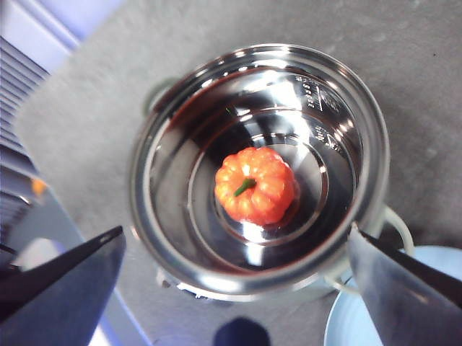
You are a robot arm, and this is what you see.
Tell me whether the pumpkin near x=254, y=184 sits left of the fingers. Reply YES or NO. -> NO
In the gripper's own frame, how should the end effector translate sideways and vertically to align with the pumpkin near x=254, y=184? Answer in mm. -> 17 millimeters right, then 50 millimeters down
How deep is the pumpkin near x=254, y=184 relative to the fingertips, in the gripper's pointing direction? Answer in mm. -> About 166 millimeters
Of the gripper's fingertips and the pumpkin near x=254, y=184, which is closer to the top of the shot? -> The pumpkin near x=254, y=184
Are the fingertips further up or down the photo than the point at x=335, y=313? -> Up
